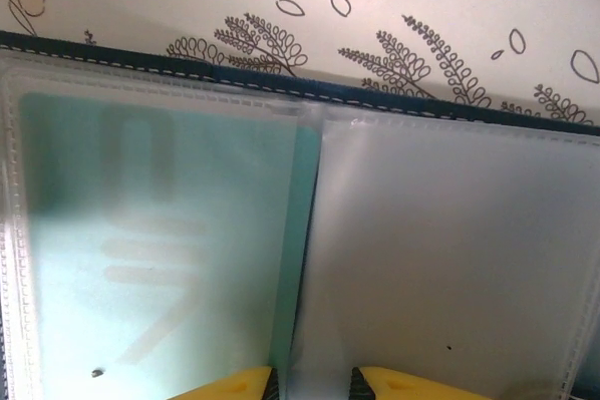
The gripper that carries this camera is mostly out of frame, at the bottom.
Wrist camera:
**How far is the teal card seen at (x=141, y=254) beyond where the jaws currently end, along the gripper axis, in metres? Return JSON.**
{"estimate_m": 0.006}

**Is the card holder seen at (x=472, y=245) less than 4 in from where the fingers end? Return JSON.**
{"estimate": true}

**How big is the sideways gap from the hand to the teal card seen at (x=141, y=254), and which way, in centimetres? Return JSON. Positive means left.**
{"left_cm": 3.9}

